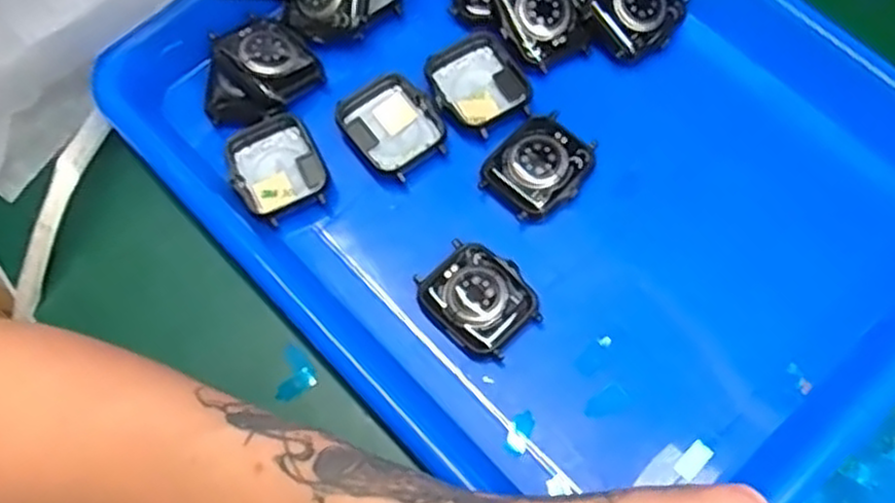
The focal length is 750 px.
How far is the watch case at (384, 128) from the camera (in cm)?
32.8
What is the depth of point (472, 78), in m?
0.328
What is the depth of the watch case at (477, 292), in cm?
30.5
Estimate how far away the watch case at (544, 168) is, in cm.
32.1
